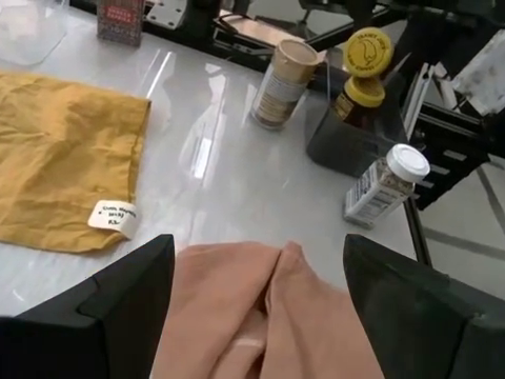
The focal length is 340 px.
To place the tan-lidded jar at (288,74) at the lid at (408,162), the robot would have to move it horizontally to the right in the image.
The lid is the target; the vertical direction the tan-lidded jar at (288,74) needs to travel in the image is down.
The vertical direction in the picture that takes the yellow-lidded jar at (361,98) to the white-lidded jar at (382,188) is down.
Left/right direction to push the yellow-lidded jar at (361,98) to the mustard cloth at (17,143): left.
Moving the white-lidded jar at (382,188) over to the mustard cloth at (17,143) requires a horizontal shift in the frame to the left.
